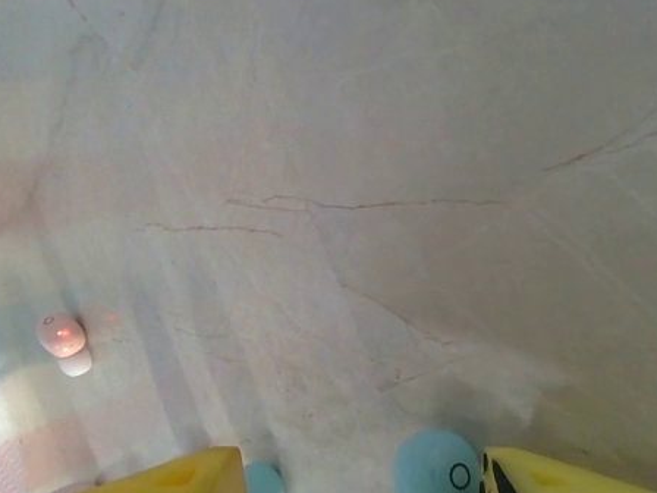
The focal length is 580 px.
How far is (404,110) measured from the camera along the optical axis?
0.316ft

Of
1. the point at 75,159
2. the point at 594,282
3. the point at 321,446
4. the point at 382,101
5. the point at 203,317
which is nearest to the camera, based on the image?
the point at 594,282

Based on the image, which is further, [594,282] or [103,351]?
[103,351]

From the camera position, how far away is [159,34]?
0.482 ft

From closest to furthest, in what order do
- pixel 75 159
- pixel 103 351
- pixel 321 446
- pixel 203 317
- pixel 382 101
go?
pixel 382 101, pixel 321 446, pixel 203 317, pixel 75 159, pixel 103 351

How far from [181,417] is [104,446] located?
90 millimetres

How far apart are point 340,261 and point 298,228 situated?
1.4 cm

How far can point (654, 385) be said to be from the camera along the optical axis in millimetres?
76

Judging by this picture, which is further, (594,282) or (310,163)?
(310,163)

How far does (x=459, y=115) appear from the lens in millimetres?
89

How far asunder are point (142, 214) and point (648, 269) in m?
0.142

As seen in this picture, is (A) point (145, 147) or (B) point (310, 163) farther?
(A) point (145, 147)

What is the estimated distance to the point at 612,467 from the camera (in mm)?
83

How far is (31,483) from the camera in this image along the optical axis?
0.391 m

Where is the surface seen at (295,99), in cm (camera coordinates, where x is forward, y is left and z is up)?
(11.5, 0.6, 2.9)

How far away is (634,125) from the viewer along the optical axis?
2.79 inches

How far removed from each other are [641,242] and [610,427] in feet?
0.093

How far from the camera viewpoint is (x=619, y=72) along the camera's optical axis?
7.1 cm

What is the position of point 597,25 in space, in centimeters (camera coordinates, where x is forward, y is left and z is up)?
(7.1, -3.4, 2.8)

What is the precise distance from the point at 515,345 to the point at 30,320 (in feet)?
0.905

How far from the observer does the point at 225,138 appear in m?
0.136

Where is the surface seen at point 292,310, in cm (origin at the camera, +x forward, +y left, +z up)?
(13.1, 0.8, -1.5)
